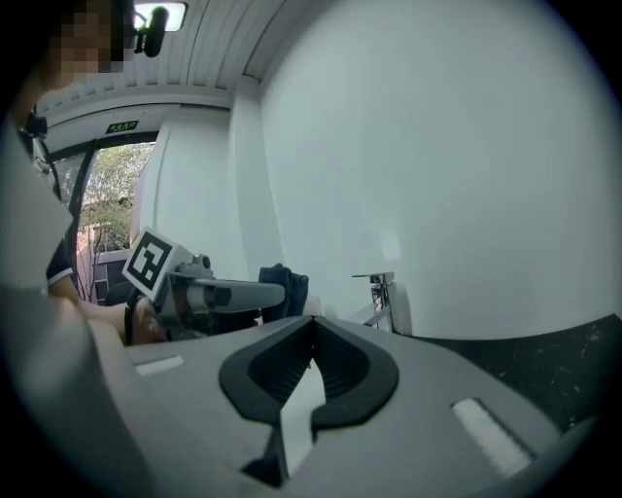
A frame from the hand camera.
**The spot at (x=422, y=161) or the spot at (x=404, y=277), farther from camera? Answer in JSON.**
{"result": "spot at (x=404, y=277)"}

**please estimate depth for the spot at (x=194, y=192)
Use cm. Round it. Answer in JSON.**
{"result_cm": 80}

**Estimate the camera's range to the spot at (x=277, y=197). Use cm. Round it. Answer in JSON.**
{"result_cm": 74}

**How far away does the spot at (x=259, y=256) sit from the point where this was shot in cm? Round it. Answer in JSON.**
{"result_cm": 67}

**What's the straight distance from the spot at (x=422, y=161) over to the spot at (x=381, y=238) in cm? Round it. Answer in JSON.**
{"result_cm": 20}

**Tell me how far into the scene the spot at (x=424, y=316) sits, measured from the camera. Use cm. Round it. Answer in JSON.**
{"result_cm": 27}

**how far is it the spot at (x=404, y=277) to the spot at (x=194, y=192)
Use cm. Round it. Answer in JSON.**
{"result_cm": 120}

